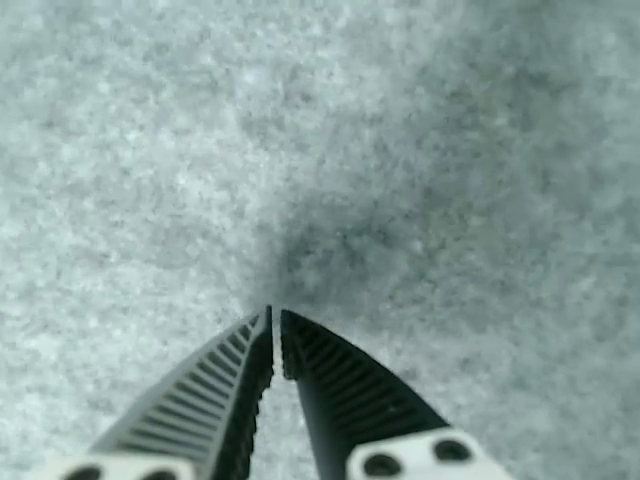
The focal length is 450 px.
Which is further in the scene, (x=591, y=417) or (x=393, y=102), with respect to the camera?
(x=591, y=417)

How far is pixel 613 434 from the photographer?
14.0cm

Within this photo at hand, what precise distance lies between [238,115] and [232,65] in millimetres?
10

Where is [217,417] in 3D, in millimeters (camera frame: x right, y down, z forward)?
(-19, 33, 86)

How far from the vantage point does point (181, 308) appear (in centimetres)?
12.3

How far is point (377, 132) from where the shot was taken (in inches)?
4.06

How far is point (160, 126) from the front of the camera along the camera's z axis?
4.05 inches

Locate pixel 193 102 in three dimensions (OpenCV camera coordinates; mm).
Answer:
(-28, -31, 101)

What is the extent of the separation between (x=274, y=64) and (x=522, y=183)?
0.210 ft

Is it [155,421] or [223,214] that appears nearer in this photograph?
[155,421]

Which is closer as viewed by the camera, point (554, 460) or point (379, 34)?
point (379, 34)

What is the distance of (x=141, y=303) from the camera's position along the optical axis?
0.123m

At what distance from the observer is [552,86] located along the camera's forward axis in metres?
0.098

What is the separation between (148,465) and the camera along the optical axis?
2.75 inches

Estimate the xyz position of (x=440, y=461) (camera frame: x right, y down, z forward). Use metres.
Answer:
(0.019, 0.035, 0.072)

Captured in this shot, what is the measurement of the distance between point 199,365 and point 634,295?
4.46 inches

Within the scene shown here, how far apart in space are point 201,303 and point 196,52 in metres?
0.063

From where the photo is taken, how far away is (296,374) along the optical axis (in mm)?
109

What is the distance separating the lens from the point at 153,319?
0.410 feet

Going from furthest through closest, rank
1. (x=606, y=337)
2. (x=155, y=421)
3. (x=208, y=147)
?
(x=606, y=337), (x=208, y=147), (x=155, y=421)

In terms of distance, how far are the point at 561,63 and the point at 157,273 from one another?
10.7 centimetres

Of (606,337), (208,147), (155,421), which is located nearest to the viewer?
(155,421)

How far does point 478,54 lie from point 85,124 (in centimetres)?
8.8
